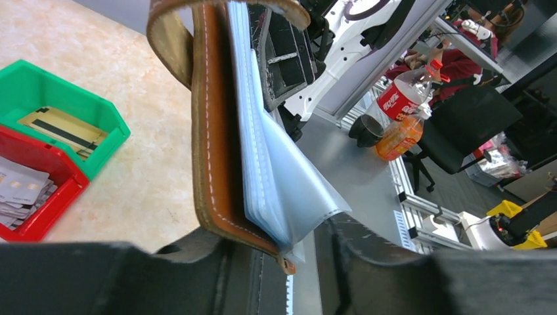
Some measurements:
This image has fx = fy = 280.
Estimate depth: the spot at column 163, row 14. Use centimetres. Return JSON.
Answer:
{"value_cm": 7.8}
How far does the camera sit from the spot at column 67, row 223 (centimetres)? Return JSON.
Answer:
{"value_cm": 40.6}
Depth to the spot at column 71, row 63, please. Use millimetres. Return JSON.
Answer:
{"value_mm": 574}
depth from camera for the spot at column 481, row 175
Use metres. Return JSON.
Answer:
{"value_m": 3.539}
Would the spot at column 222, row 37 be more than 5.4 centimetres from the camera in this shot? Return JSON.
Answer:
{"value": true}
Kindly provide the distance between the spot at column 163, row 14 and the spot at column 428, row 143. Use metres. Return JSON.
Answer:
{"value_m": 2.595}
